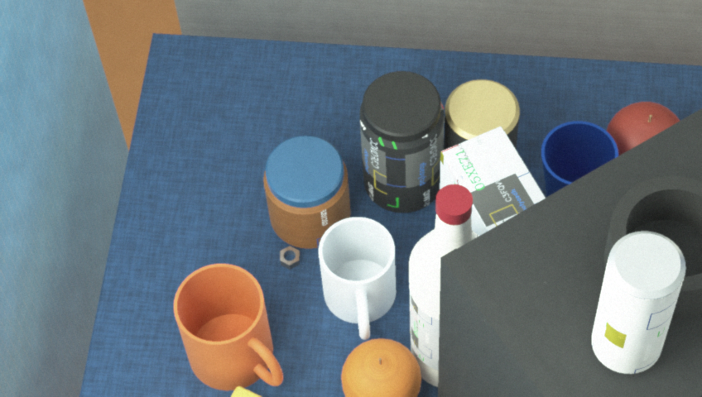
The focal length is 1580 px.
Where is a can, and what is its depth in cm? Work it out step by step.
Position in the image: (637, 301)
Edges: (601, 291), (672, 313)
Apparent span = sqrt((672 - 601)**2 + (313 - 291)**2) = 74 px
Actual span ~ 5.2 cm
Distance = focal length * actual span / apparent span = 1580 * 5.2 / 74 = 111.0 cm
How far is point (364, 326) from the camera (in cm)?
150.3
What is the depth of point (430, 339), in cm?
145.1
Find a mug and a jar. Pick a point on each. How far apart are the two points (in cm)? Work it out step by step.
Mug: at (358, 261), depth ~ 160.4 cm
Jar: at (401, 141), depth ~ 151.6 cm
Difference in the image plane ~ 12.6 cm
Depth difference = 160.4 - 151.6 = 8.8 cm
Distance = sqrt(difference in the image plane**2 + depth difference**2) = sqrt(12.6**2 + 8.8**2) = 15.4 cm
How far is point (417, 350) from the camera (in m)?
1.497
